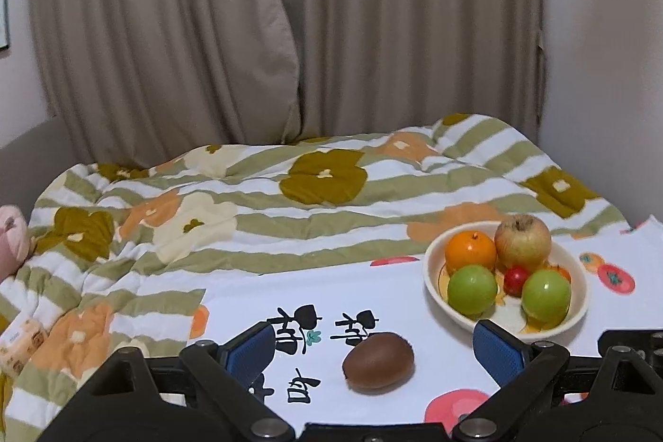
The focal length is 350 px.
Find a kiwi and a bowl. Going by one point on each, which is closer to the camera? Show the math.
Kiwi: at (377, 361), depth ≈ 29.4 cm
Bowl: at (580, 296), depth ≈ 34.6 cm
Compare the depths: 29.4 < 34.6
Closer: kiwi
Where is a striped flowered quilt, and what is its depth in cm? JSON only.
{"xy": [294, 211], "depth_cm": 90.5}
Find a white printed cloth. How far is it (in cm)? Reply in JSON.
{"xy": [389, 296], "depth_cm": 40.3}
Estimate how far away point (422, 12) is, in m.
1.13
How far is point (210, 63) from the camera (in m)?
1.07
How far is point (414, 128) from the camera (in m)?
1.34
